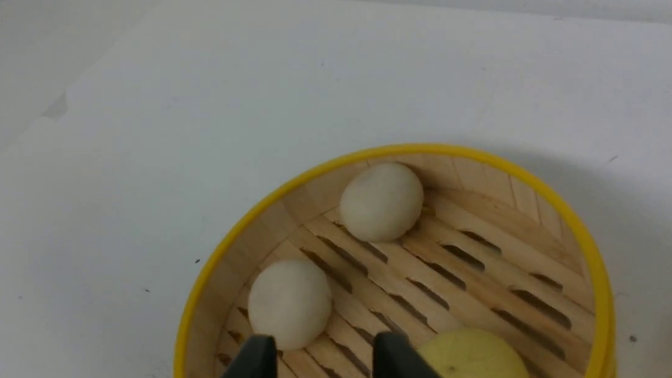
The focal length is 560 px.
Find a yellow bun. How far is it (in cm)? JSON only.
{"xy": [478, 375], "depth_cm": 24.4}
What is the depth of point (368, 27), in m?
0.572
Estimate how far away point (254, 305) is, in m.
0.320
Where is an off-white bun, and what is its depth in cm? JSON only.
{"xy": [290, 302], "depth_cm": 31.0}
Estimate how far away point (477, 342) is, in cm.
25.5
